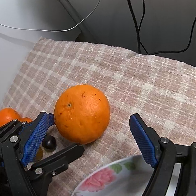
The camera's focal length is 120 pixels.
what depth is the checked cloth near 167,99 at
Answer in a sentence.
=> The checked cloth near 167,99 is at a depth of 14.3 cm.
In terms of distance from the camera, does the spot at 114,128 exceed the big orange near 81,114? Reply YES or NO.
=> YES
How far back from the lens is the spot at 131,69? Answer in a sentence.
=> The z-distance from the camera to the spot at 131,69 is 17.7 cm.
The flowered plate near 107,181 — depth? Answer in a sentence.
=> The camera is separated from the flowered plate near 107,181 by 11.6 cm.
